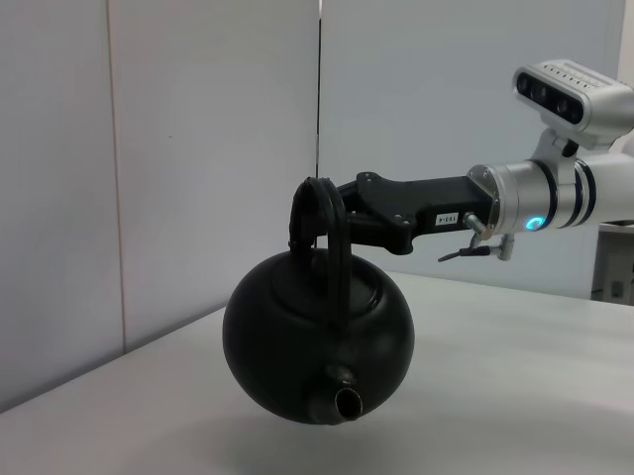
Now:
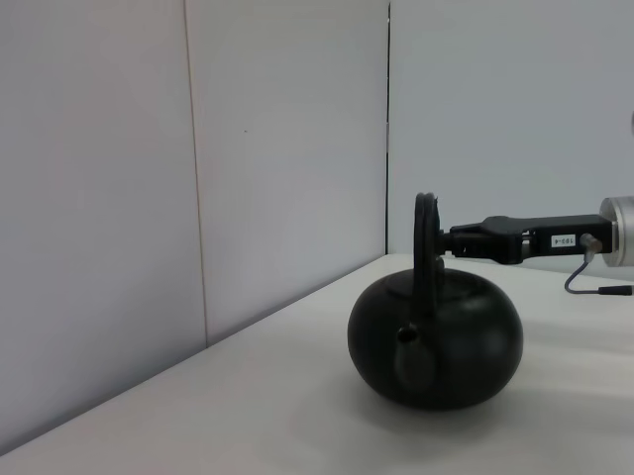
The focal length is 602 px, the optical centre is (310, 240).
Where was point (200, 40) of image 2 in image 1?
[125, 40]
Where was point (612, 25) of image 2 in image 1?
[530, 50]
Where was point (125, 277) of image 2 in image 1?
[35, 279]
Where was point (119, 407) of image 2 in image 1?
[24, 413]
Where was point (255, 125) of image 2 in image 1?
[181, 129]
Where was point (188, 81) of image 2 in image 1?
[111, 81]
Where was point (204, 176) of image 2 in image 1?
[125, 178]
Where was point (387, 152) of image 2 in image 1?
[318, 163]
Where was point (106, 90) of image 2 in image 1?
[21, 86]
